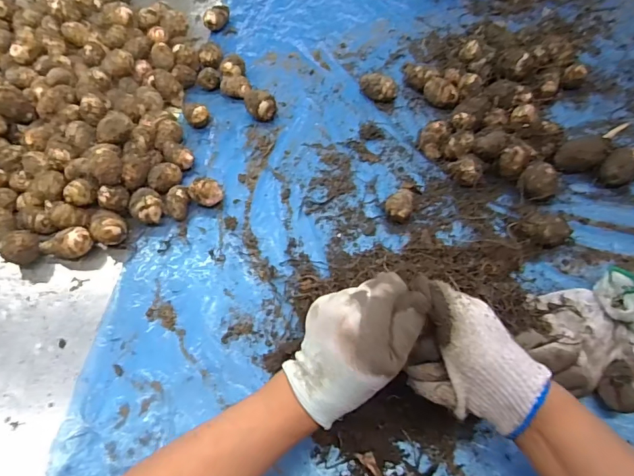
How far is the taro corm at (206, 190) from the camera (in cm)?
55.9
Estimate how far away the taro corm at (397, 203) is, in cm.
53.5
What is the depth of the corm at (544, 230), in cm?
49.5
